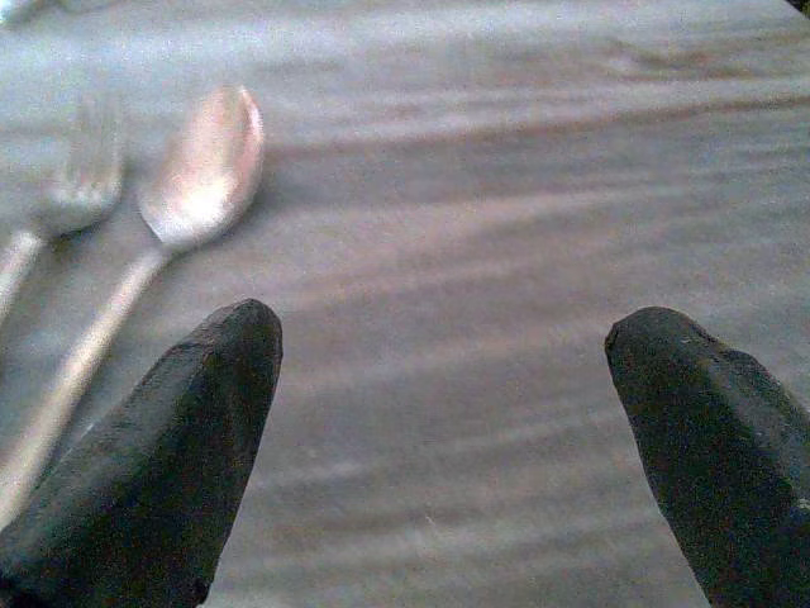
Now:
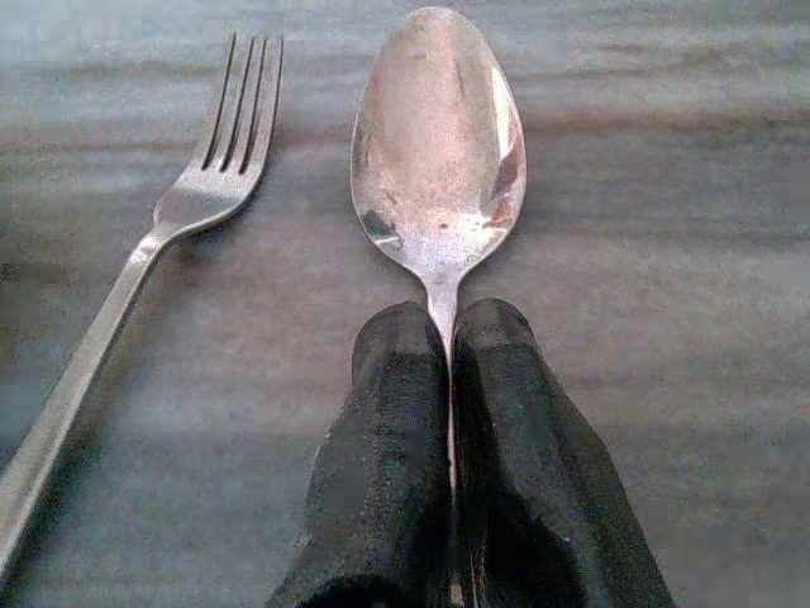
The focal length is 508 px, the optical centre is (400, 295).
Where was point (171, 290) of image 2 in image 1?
[53, 270]
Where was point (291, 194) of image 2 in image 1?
[142, 204]
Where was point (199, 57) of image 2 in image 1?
[55, 122]
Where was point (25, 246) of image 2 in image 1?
out of view
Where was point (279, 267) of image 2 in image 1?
[137, 248]
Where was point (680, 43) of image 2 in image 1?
[398, 104]
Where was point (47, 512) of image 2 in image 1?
out of view
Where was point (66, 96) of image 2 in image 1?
out of view
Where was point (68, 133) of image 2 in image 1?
out of view
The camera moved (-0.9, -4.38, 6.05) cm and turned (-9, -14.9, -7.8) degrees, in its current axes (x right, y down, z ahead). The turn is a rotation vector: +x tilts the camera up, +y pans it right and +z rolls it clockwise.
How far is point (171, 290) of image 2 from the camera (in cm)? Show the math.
In image 1: (53, 270)
Lens distortion: small
Without the rotation = (53, 270) rotated by (9, 14.9, 7.8) degrees = (225, 163)
Shift in y = 163 - 290 = -127 px
Pixels from centre = 163 - 295 = -132 px
Depth = (focal length * move down - pixels from centre * move ahead) / shift = (508 * (-4.38) - (-132) * 6.05) / (-127) = (-2225.04 - (-798.6)) / (-127) = -1426.44 / (-127) = 11.2 cm
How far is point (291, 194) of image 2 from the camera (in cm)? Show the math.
In image 1: (142, 204)
Lens distortion: small
Without the rotation = (142, 204) rotated by (9, 14.9, 7.8) degrees = (303, 106)
Shift in y = 106 - 194 = -88 px
Pixels from centre = 106 - 295 = -189 px
Depth = (focal length * move down - pixels from centre * move ahead) / shift = (508 * (-4.38) - (-189) * 6.05) / (-88) = (-2225.04 - (-1143.45)) / (-88) = -1081.59 / (-88) = 12.3 cm
